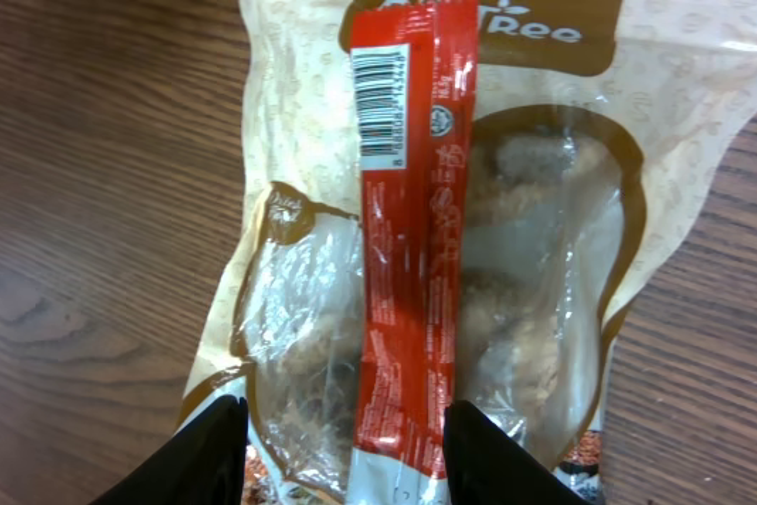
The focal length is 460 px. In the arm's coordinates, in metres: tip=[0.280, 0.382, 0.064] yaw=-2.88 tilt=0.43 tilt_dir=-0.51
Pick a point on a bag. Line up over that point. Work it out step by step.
Bag: at (625, 84)
Going straight down, the gripper lands at: (390, 360)
Gap right in the picture ≈ 0.056 m
Gap up in the picture ≈ 0.074 m
Picture right, in the arm's axes = (cos(yaw), sin(yaw)) = (cos(-2.88), sin(-2.88)) = (-0.966, -0.259)
Picture up, in the arm's axes = (-sin(yaw), cos(yaw)) = (0.259, -0.966)
Move = gap right × picture right + gap up × picture up = 0.056 × (-0.966, -0.259) + 0.074 × (0.259, -0.966) = (-0.035, -0.086) m
Goal = tip + move = (0.280, 0.382) + (-0.035, -0.086) = (0.245, 0.296) m
Distance to move = √((-0.035)² + (-0.086)²) = 0.093 m
Lined up before the move (within 0.02 m)? 0.093 ≥ 0.02, so no
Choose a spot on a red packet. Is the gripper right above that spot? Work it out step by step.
Red packet: at (414, 41)
Going straight down, the gripper lands at: (390, 360)
Gap right in the picture ≈ 0.006 m
Gap up in the picture ≈ 0.084 m
Picture right, in the arm's axes = (cos(yaw), sin(yaw)) = (cos(-2.88), sin(-2.88)) = (-0.966, -0.259)
Picture up, in the arm's axes = (-sin(yaw), cos(yaw)) = (0.259, -0.966)
Move = gap right × picture right + gap up × picture up = 0.006 × (-0.966, -0.259) + 0.084 × (0.259, -0.966) = (0.016, -0.083) m
Goal = tip + move = (0.280, 0.382) + (0.016, -0.083) = (0.296, 0.299) m
Distance to move = √(0.016² + (-0.083)²) = 0.085 m
Lined up (within 0.02 m)? 0.085 ≥ 0.02, so no
